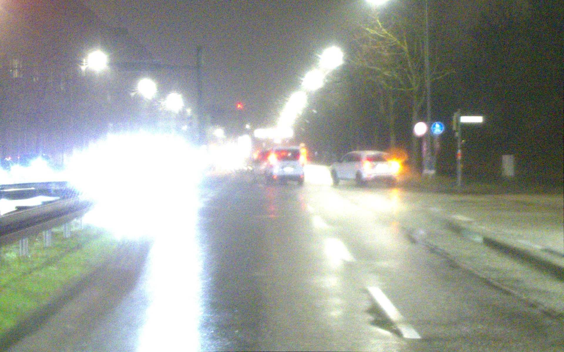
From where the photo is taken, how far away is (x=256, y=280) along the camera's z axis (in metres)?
12.1

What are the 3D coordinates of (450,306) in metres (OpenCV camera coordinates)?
(1.74, 1.37, 10.33)

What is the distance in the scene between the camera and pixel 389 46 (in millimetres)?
58123

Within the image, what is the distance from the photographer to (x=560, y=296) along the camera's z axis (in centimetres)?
1105

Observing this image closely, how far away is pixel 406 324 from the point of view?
9.27m

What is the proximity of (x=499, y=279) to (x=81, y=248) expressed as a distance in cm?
552

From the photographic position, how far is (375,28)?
57851 millimetres

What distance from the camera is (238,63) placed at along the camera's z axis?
4209 cm

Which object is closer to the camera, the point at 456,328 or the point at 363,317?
the point at 456,328

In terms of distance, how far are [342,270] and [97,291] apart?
344 cm

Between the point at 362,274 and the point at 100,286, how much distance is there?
3.45 meters

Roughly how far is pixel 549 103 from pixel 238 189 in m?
36.3

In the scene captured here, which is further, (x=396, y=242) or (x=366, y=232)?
(x=366, y=232)

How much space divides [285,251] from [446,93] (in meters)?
38.1

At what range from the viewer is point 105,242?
14.6m

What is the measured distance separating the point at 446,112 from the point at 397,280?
135 feet

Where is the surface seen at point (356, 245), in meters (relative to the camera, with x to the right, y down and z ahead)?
(1.29, 1.22, 16.99)

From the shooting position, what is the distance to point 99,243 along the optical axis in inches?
566

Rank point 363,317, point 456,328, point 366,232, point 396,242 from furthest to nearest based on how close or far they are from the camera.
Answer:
point 366,232
point 396,242
point 363,317
point 456,328

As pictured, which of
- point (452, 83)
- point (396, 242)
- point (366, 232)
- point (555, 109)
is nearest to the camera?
point (396, 242)

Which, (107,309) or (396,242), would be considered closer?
(107,309)

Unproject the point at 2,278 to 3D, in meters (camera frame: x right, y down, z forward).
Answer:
(-2.87, 1.09, 10.40)

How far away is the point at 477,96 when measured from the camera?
45876 millimetres
